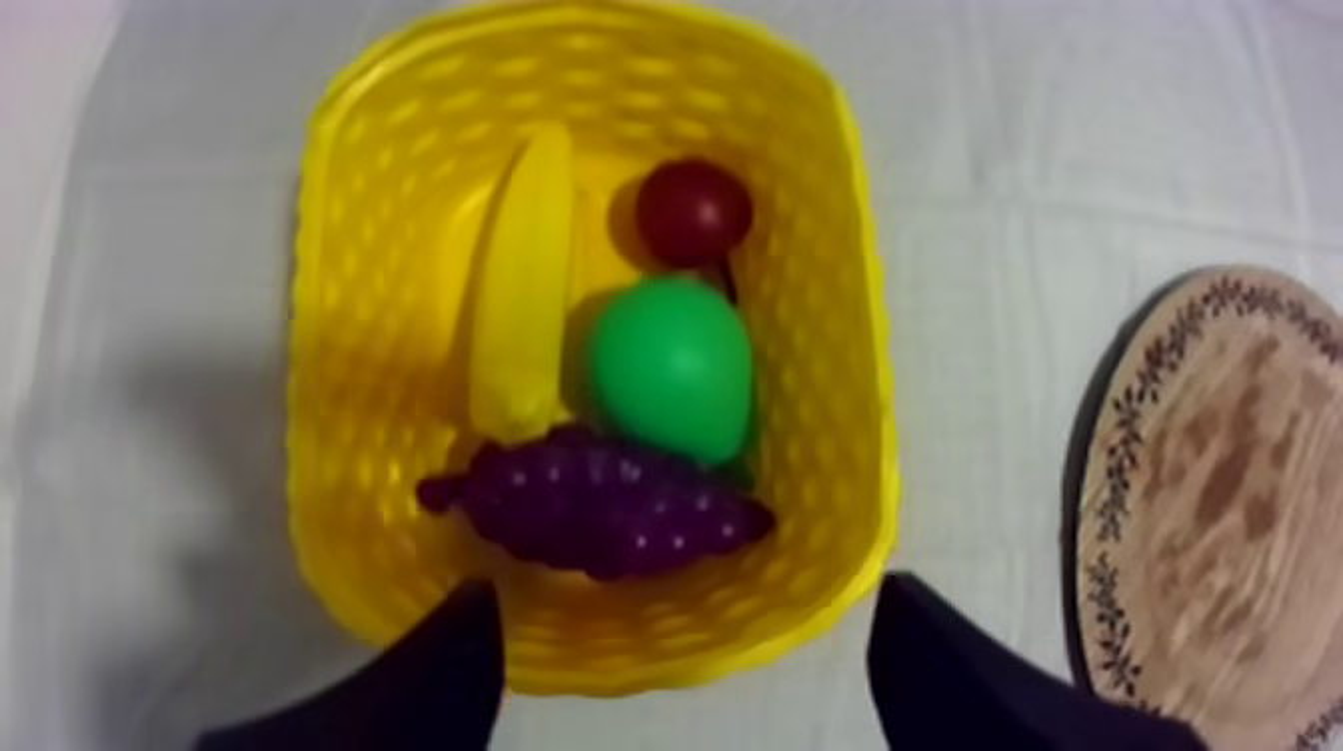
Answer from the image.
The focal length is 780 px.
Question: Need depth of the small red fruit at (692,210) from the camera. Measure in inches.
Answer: 12.0 inches

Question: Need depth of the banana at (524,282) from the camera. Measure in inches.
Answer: 12.0 inches

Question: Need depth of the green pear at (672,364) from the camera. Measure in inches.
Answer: 10.9 inches

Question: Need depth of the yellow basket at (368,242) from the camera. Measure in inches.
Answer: 10.4 inches

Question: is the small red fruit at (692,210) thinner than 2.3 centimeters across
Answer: No

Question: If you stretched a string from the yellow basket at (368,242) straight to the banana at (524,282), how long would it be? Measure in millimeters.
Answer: 66 millimeters

